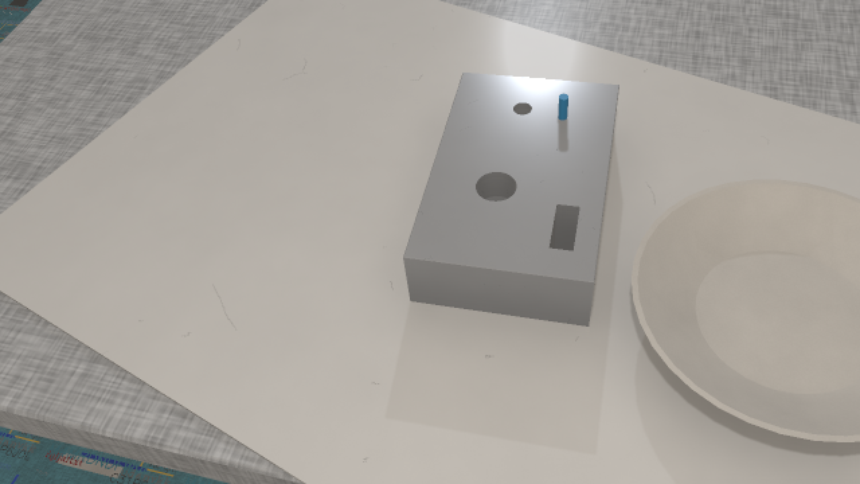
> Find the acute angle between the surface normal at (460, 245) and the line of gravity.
around 0 deg
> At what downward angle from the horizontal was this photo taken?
around 49 deg
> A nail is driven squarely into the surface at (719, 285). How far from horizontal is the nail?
around 90 deg
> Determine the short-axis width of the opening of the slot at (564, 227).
around 1.2 centimetres
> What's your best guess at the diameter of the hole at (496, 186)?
around 2.2 centimetres
